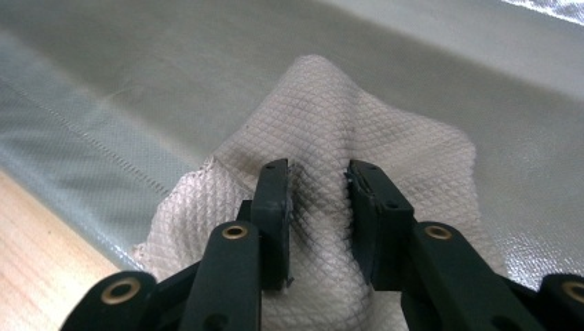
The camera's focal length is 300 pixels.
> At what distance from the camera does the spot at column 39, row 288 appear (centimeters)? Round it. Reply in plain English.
The distance from the camera to the spot at column 39, row 288 comes out to 11 cm.
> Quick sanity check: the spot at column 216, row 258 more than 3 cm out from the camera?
yes
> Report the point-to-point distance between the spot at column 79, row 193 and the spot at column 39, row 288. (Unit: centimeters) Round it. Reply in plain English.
A string stretched from the spot at column 79, row 193 to the spot at column 39, row 288 would measure 4 cm.
